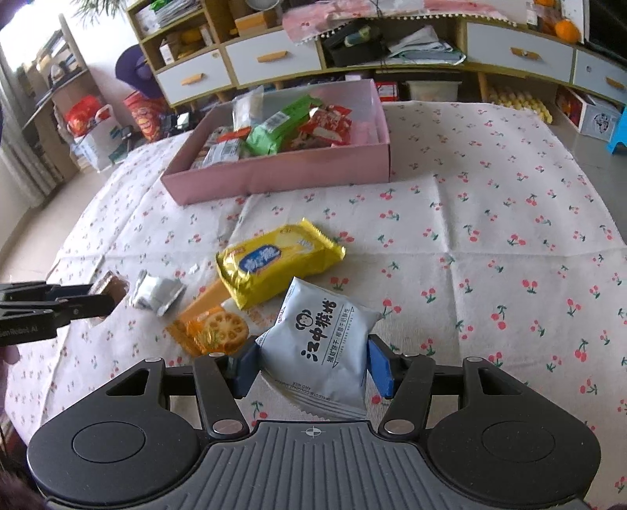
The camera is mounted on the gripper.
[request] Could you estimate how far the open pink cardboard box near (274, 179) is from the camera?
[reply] Its depth is about 11.1in.
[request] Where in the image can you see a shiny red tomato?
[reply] This photo doesn't show any shiny red tomato.
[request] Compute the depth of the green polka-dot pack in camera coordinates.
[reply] This image doesn't seem to have a green polka-dot pack in it.
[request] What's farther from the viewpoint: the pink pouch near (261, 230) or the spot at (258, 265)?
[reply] This photo doesn't show any pink pouch.
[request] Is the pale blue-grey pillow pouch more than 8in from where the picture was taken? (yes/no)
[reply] No
